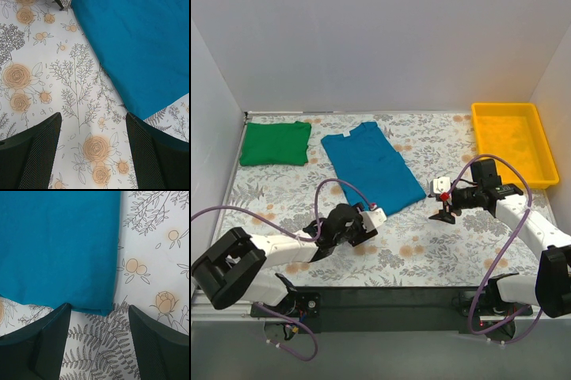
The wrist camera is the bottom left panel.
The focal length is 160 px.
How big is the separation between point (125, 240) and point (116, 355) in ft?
0.362

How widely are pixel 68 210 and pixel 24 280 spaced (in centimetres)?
8.9

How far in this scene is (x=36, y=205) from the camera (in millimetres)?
178

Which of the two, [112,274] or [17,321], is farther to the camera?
[17,321]

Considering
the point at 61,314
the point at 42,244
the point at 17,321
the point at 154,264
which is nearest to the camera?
the point at 61,314

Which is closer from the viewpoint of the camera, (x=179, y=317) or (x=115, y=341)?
(x=179, y=317)

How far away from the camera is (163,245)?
0.141 metres

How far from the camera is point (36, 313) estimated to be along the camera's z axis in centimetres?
19.9

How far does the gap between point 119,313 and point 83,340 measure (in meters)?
0.049

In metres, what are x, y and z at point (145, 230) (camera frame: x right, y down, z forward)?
(0.046, -0.050, 0.147)

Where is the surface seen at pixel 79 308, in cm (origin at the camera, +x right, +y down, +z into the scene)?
(-1.5, 2.3, 16.3)

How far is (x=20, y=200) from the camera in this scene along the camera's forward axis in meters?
0.184

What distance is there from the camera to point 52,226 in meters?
0.171

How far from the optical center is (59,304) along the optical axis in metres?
0.162

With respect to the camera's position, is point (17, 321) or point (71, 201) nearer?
point (71, 201)

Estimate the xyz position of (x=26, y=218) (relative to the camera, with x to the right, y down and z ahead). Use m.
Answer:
(-0.075, -0.074, 0.183)

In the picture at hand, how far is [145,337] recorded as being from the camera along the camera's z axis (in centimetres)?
9.0

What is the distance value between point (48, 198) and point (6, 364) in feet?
0.550

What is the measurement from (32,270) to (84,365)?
116mm

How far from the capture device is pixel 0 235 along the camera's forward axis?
0.641 feet

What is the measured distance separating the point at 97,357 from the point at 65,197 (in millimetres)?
164

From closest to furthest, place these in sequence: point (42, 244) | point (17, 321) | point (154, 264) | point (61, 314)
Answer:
point (61, 314) → point (154, 264) → point (42, 244) → point (17, 321)

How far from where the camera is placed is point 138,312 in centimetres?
11.8
